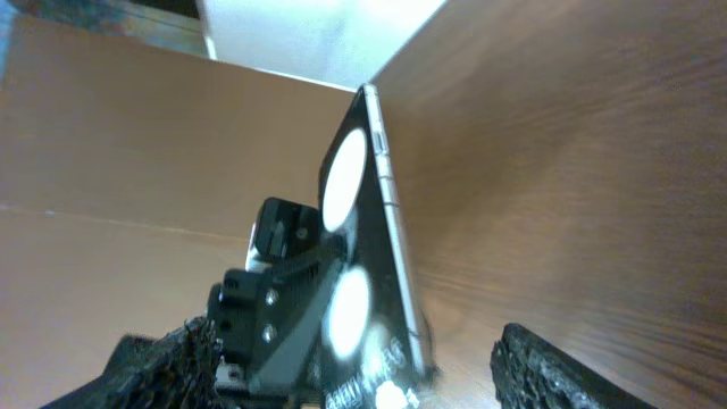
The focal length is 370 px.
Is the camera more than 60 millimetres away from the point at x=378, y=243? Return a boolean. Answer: true
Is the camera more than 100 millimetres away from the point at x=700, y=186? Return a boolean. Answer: true
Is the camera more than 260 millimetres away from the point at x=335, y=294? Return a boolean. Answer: false
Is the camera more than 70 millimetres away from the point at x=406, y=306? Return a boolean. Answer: true
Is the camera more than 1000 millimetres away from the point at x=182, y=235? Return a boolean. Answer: false
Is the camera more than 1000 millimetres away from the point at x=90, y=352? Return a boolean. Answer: false
